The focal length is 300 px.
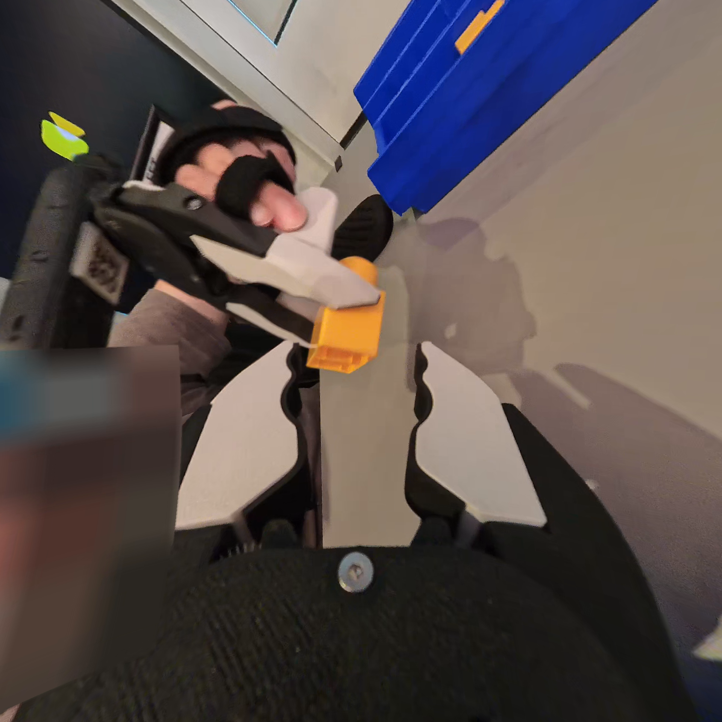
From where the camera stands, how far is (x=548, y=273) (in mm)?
251

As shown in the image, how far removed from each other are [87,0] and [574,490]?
5.334ft

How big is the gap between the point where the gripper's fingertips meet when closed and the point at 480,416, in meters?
0.072

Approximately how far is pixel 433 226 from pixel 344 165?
375mm

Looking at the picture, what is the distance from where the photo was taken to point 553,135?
0.927ft

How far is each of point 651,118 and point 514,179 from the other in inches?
3.91

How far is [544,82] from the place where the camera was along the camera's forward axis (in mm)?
284

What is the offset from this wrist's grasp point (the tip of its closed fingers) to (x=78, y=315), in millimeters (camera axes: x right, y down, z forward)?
(-138, -16, 4)

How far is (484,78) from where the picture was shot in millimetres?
271

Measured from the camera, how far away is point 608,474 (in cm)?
18.9

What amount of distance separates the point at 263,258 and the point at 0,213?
2174 millimetres

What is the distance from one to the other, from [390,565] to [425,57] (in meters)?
0.569

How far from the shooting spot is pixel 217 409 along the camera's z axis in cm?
9.0

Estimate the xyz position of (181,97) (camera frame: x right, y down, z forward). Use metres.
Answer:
(-0.655, -0.962, 1.107)

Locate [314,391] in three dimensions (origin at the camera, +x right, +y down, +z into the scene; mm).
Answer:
(-86, 56, 554)

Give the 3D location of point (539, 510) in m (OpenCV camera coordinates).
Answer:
(0.037, 0.031, 0.063)

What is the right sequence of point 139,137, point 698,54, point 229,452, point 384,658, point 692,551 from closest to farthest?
point 384,658
point 229,452
point 692,551
point 698,54
point 139,137

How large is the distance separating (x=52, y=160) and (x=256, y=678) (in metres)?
1.954

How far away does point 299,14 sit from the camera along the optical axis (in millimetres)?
1949

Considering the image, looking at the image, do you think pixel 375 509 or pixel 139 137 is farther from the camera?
pixel 139 137

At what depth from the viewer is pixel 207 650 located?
0.138 feet

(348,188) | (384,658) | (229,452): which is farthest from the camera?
(348,188)

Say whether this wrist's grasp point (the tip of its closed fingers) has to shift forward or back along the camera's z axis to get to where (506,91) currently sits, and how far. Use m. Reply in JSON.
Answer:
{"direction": "forward", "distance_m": 0.140}

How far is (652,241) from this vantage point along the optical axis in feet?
0.669

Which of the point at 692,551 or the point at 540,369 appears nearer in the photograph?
the point at 692,551

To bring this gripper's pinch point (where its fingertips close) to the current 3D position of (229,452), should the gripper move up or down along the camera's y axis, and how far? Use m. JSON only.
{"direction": "down", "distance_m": 0.030}
